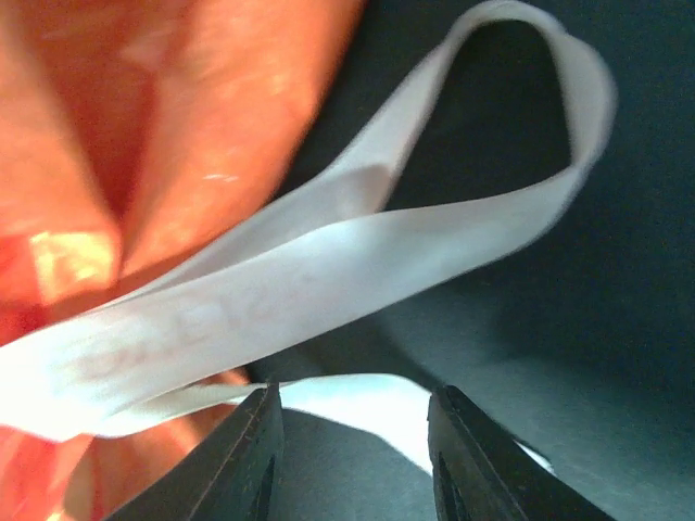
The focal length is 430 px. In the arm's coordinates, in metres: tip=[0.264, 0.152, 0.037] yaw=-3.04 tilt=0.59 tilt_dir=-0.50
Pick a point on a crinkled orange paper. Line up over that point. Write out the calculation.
Crinkled orange paper: at (146, 178)
Where the gripper would land: (407, 364)
Error right in the picture ≈ -0.048 m
Error up in the picture ≈ 0.052 m
Picture right, in the arm's axes = (cos(yaw), sin(yaw)) = (cos(-3.04), sin(-3.04)) = (-0.995, -0.101)
Picture up, in the arm's axes = (-sin(yaw), cos(yaw)) = (0.101, -0.995)
Move = error right × picture right + error up × picture up = -0.048 × (-0.995, -0.101) + 0.052 × (0.101, -0.995) = (0.053, -0.047) m
Target = tip + move = (0.264, 0.152) + (0.053, -0.047) = (0.317, 0.105) m
Length of the move = √(0.053² + (-0.047)²) = 0.071 m
Lined up to begin with (within 0.02 m)? 0.071 ≥ 0.02, so no
